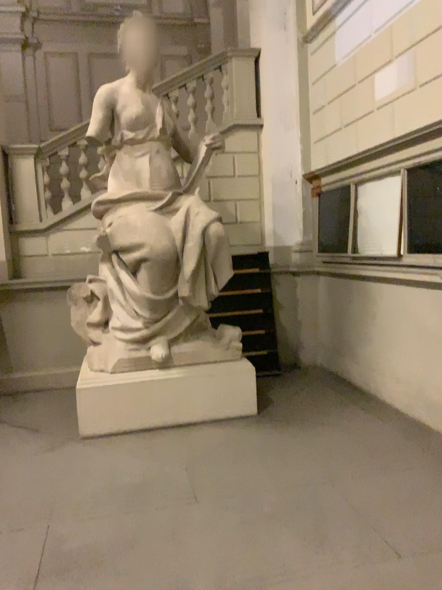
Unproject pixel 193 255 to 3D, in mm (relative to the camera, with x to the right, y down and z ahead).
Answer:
(-223, -273, 4094)

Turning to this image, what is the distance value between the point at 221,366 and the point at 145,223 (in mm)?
1448

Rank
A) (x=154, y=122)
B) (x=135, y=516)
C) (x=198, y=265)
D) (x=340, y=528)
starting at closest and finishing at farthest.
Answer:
(x=340, y=528) → (x=135, y=516) → (x=198, y=265) → (x=154, y=122)

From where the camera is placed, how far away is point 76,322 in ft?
16.0

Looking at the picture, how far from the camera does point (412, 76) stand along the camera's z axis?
12.9ft

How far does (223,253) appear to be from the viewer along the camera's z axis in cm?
423

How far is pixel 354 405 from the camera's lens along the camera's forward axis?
479cm

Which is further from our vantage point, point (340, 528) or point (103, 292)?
point (103, 292)

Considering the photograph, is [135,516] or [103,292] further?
[103,292]

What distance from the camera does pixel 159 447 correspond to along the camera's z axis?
3.99 metres

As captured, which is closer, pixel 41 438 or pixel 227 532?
pixel 227 532

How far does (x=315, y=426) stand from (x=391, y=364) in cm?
95

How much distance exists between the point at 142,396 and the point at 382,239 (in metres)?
2.63

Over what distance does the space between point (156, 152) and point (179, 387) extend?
2.13m

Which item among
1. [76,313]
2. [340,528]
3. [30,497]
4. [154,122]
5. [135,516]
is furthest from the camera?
[76,313]

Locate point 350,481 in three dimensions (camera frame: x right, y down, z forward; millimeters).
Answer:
(864, 1284, 3264)

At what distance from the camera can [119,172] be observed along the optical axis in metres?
4.46

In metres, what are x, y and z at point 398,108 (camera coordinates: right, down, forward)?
(1.50, -1.52, 4.13)

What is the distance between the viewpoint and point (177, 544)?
105 inches

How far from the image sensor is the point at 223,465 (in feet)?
11.8

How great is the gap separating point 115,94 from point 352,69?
7.76 ft

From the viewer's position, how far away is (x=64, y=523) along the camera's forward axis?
2.92m

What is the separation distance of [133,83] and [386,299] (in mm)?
3066
